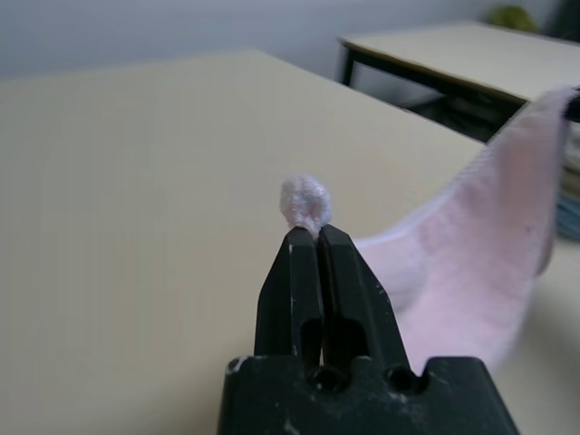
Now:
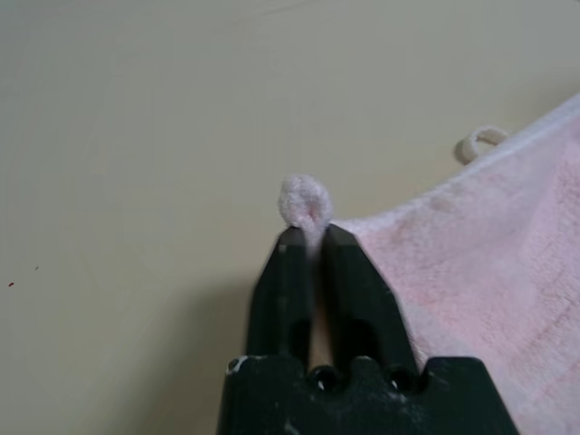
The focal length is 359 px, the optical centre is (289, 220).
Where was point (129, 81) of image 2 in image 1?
[65, 274]
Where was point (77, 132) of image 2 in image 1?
[16, 337]
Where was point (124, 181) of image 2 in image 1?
[66, 391]
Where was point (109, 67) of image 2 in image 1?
[44, 258]
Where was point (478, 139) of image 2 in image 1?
hidden
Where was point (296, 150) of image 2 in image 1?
[213, 348]
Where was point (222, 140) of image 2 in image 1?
[152, 339]
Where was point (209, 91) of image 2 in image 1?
[139, 285]
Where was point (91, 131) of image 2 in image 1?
[30, 335]
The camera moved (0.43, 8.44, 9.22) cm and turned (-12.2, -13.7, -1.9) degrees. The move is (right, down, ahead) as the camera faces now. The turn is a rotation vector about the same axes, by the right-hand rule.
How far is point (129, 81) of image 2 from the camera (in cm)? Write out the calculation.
Match in image 1: (65, 274)
Lens distortion: small
Without the rotation = (65, 274) rotated by (12.2, 13.7, 1.9) degrees = (171, 190)
Disparity in y = 190 - 81 = 109 px
Pixels from centre = 190 - 220 = -30 px
Depth = (focal length * move down - pixels from centre * move ahead) / disparity = (359 * 8.44 - (-30) * 9.22) / 109 = (3029.96 - (-276.6)) / 109 = 3306.56 / 109 = 30.3 cm
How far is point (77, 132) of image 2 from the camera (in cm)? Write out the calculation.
Match in image 1: (16, 337)
Lens distortion: small
Without the rotation = (16, 337) rotated by (12.2, 13.7, 1.9) degrees = (138, 241)
Disparity in y = 241 - 132 = 109 px
Pixels from centre = 241 - 220 = 21 px
Depth = (focal length * move down - pixels from centre * move ahead) / disparity = (359 * 8.44 - 21 * 9.22) / 109 = (3029.96 - 193.62) / 109 = 2836.34 / 109 = 26.0 cm
